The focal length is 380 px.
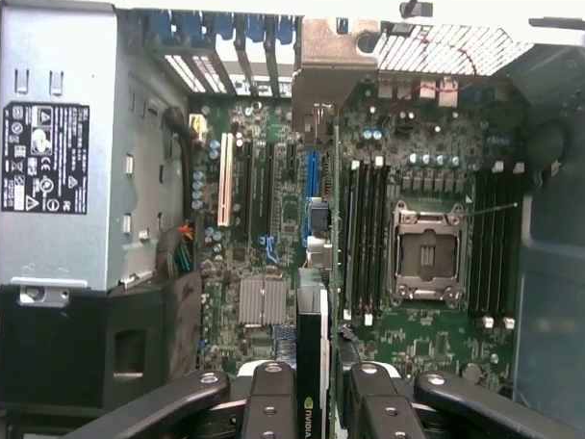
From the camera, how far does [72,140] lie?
0.221 meters

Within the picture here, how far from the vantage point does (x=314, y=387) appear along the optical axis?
12.0cm

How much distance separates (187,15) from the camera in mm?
240

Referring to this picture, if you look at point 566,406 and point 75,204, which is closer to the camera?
point 75,204

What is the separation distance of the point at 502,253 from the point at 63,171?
375 mm

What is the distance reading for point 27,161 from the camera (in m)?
0.221

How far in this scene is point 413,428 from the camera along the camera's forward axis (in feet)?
0.247

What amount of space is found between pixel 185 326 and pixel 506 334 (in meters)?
0.306

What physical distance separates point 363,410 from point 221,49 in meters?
0.247

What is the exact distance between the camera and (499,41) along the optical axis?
0.855ft

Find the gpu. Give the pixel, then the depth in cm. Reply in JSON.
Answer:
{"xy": [312, 372], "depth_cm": 12.1}

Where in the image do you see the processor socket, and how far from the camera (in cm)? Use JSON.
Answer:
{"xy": [427, 256], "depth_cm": 36.5}

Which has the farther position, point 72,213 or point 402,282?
point 402,282

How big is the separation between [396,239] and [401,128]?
10.6 centimetres

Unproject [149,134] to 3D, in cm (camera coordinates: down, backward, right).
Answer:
(-6.3, -28.0, -10.5)

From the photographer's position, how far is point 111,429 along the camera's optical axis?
0.250 ft

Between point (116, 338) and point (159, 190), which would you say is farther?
point (159, 190)

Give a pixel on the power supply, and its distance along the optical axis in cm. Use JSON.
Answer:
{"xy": [62, 159], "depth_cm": 22.1}

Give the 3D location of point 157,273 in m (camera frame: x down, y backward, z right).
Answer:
(0.043, -0.297, -0.106)

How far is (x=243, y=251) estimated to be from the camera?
0.367 meters
